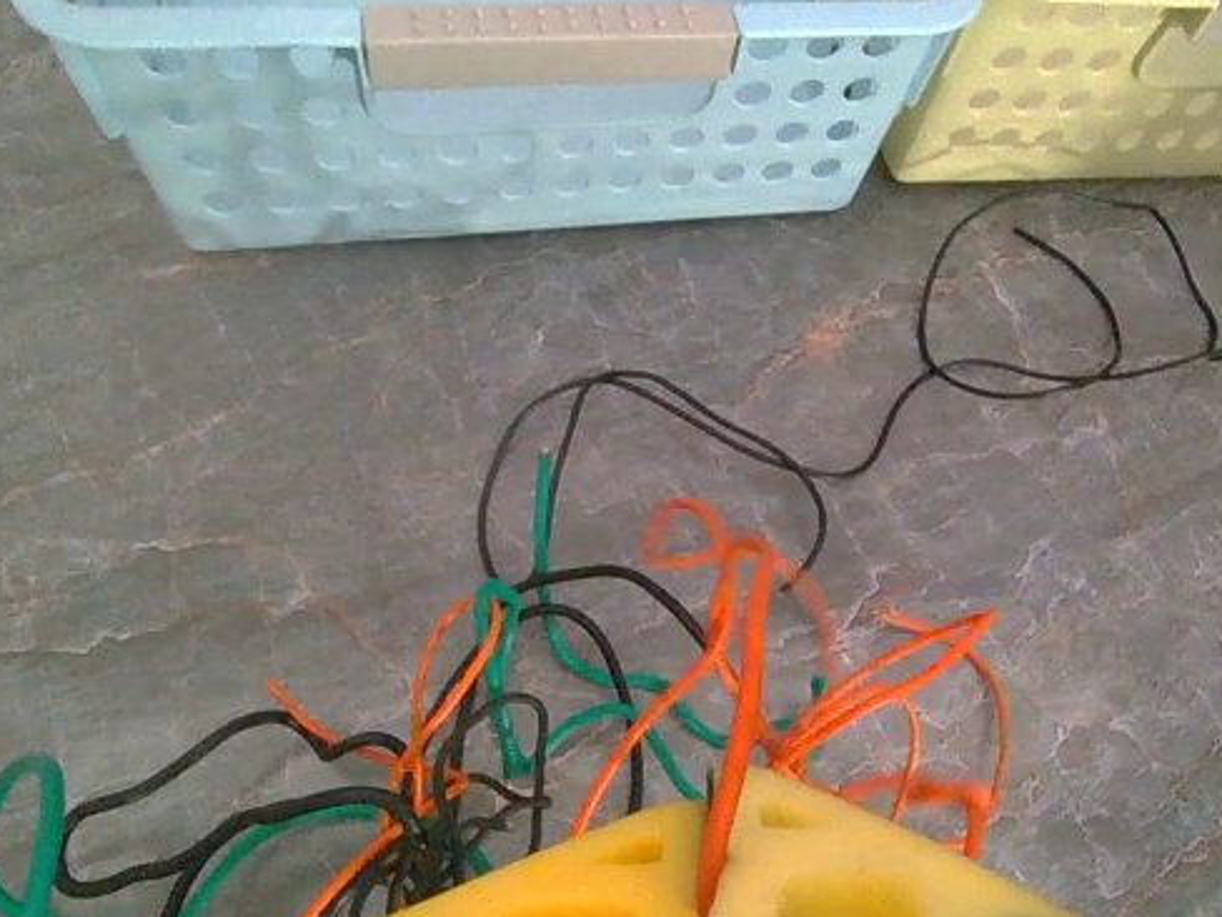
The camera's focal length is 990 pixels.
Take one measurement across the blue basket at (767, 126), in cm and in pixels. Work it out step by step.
True size ≈ 19.4 cm
Opposite edges: (58, 52), (940, 52)
Size in the image = 940 − 58 = 882 px
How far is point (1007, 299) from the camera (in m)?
0.302
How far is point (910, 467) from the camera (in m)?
0.270
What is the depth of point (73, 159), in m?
0.273
